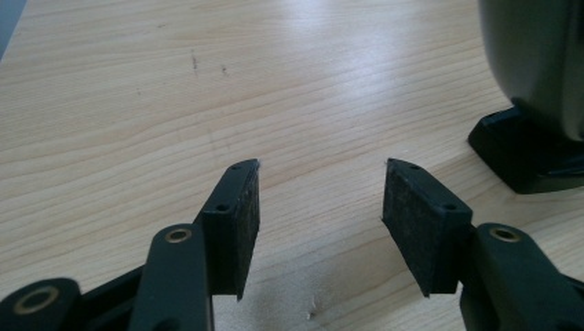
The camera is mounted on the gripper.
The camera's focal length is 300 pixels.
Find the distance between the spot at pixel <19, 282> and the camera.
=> 133 mm
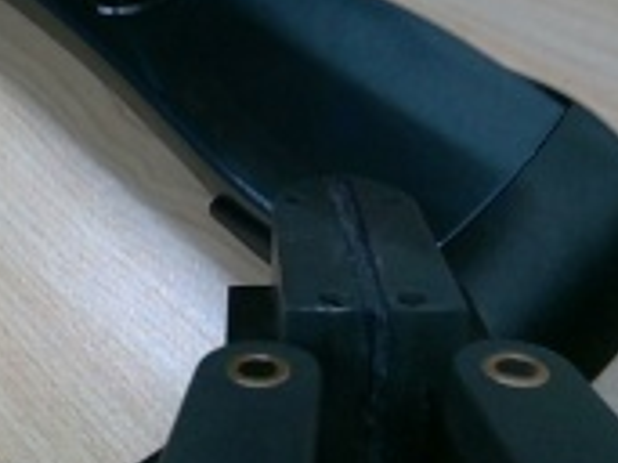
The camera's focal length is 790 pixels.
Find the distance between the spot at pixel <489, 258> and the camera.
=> 114 mm
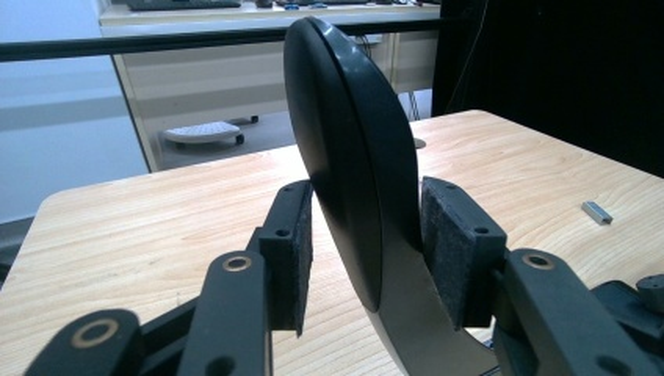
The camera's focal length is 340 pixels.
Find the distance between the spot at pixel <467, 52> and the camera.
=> 1374 mm
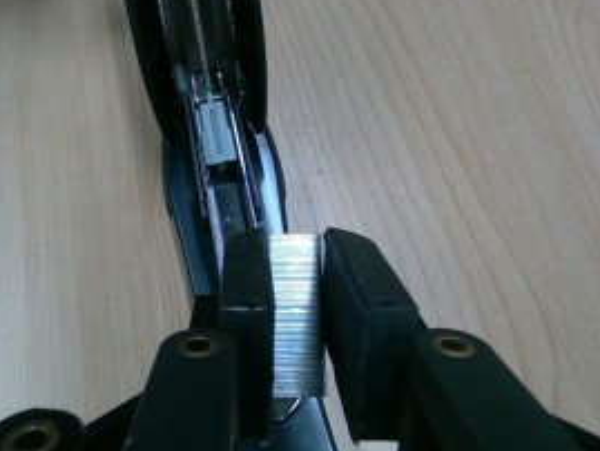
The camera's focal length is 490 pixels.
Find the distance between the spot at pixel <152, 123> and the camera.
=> 239 mm
